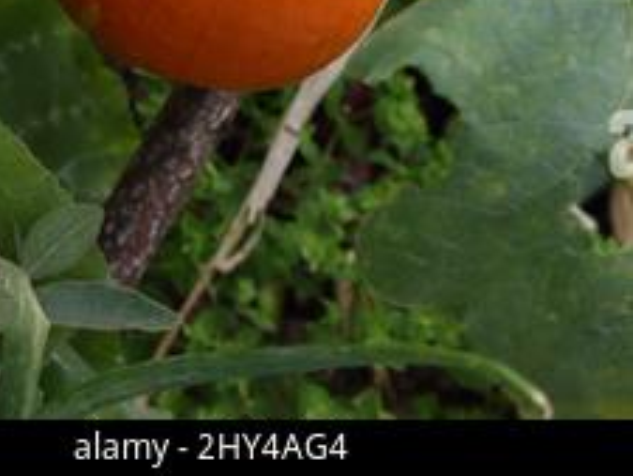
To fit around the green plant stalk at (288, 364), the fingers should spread 1 cm.
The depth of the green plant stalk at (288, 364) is 125 cm.
